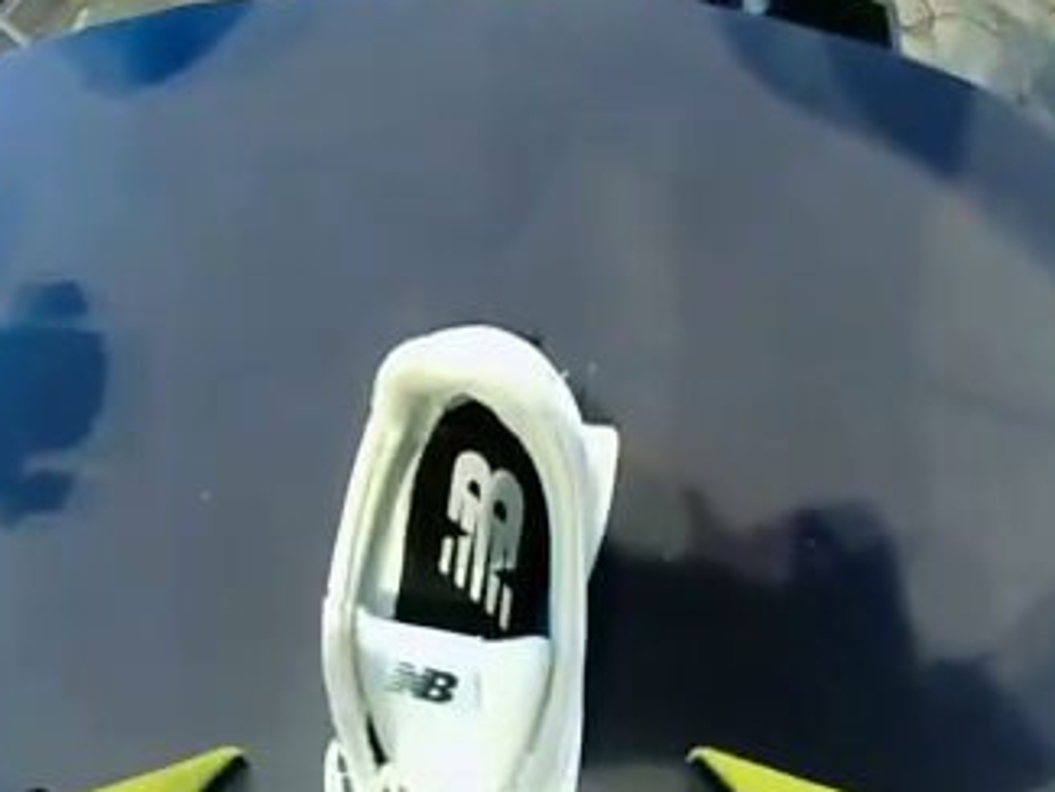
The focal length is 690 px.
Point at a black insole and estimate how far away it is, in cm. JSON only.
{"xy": [472, 579], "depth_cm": 24.7}
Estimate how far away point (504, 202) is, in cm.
29.5
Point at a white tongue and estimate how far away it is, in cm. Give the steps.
Location: (452, 696)
Edge pixels: (363, 693), (534, 717)
Size in pixels = √((534 - 363)² + (717 - 693)²) = 173 px
True size ≈ 5.0 cm
Depth = focal length × true size / size in pixels = 690 × 5.0 / 173 = 19.9 cm
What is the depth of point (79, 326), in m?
0.324
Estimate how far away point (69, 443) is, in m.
0.320
